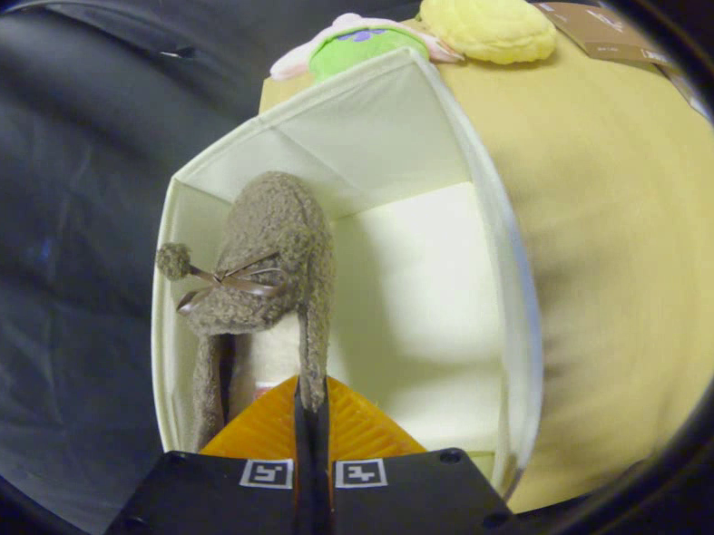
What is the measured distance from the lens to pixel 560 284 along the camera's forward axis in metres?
0.20

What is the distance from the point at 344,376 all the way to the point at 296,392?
0.16m

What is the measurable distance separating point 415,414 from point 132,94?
2.530 ft

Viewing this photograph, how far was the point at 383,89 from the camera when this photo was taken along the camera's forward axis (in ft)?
0.44

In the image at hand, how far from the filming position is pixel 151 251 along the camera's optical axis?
1.673ft

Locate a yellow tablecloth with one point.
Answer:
[619, 227]

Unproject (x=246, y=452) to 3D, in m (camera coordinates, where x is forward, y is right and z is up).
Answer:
(0.075, -0.034, -0.070)

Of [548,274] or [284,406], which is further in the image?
[548,274]

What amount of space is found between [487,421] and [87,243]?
0.67 metres

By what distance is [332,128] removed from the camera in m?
0.17

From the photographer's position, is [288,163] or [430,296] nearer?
[288,163]

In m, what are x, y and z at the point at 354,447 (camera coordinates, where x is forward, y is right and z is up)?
(0.084, 0.002, -0.070)

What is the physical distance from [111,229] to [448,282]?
23.19 inches

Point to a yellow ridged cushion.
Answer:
(488, 24)

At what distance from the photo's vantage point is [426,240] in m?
0.26

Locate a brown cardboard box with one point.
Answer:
(604, 32)

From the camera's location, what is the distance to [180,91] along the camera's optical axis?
46.5cm

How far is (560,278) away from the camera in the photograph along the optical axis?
7.95 inches

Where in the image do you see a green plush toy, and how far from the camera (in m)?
(356, 49), 0.229 m

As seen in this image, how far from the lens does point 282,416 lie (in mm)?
102

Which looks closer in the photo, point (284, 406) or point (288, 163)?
point (284, 406)
